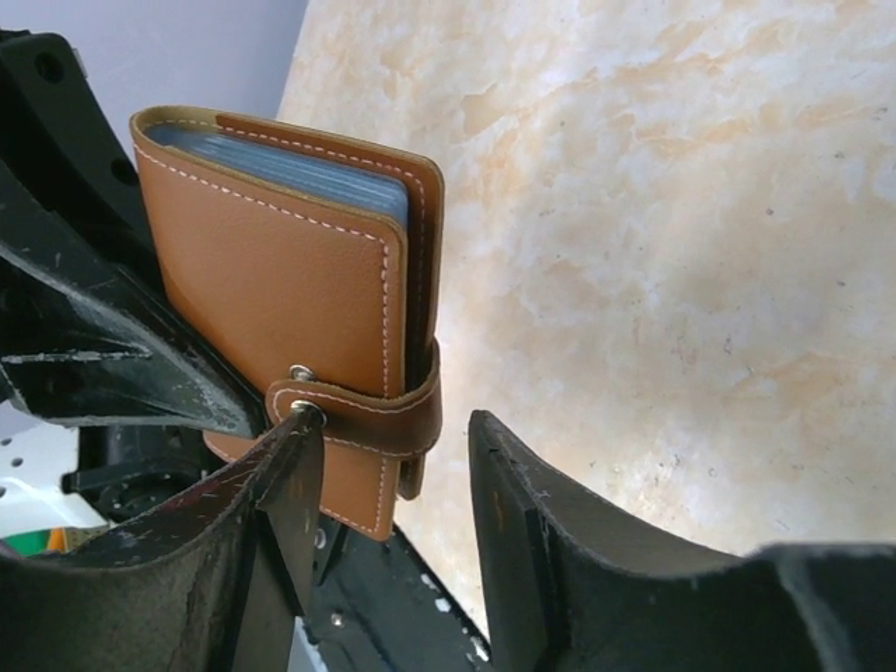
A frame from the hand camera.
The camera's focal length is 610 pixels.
Q: Distance between end-effector fingertips and the leather cover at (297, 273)? Answer in millimeters.
A: 46 millimetres
